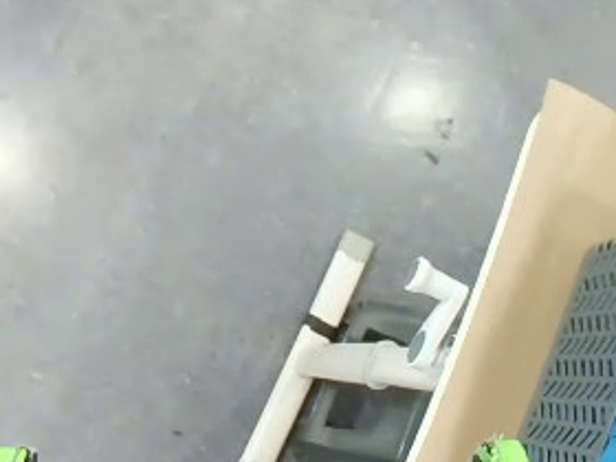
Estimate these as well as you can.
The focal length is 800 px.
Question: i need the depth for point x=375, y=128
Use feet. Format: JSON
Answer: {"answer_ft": 5.0}

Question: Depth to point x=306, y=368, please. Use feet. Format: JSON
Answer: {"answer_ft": 4.6}

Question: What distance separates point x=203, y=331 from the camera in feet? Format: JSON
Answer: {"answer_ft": 4.6}

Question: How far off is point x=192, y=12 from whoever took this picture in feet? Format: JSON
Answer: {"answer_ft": 4.8}

